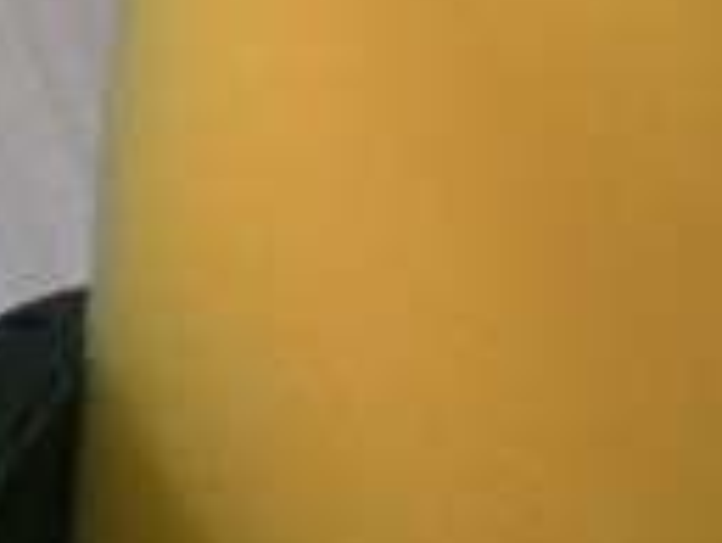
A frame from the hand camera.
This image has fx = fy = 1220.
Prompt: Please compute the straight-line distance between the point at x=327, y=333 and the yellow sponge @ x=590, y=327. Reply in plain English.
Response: It's about 1.7 centimetres.

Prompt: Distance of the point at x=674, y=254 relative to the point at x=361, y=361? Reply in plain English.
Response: Around 2.2 centimetres.

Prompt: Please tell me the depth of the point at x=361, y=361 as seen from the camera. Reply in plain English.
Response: 8.1 centimetres or so.

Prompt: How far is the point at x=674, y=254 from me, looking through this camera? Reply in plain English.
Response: It's roughly 8.0 centimetres from the lens.

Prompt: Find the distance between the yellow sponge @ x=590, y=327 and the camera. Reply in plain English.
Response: It's 8.0 centimetres away.

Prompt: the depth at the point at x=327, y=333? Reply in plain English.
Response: 8.1 centimetres or so.

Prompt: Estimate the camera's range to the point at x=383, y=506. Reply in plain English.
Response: Looks like 8.0 centimetres.

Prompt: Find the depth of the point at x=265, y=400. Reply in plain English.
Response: It's 8.1 centimetres away.

